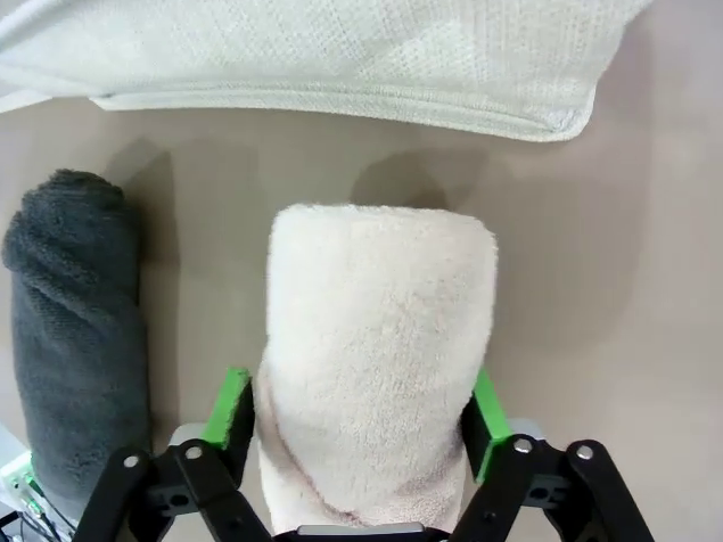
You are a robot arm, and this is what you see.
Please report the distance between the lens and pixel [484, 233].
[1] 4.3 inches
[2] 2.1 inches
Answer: [1] 4.3 inches
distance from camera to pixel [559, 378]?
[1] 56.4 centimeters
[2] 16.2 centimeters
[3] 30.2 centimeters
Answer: [2] 16.2 centimeters
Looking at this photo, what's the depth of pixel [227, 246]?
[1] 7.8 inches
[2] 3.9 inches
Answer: [1] 7.8 inches
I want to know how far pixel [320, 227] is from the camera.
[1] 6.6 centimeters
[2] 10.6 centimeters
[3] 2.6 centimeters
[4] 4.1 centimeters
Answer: [2] 10.6 centimeters
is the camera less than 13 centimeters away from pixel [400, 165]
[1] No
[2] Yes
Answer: [1] No
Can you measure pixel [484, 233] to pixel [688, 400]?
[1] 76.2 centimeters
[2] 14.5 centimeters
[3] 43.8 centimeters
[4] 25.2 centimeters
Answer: [2] 14.5 centimeters
